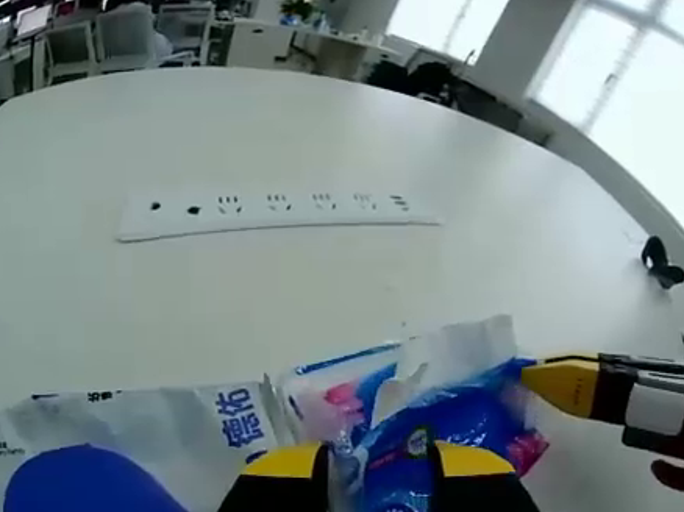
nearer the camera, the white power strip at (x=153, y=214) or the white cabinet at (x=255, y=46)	The white power strip.
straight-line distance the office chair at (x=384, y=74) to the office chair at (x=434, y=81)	38.5 centimetres.
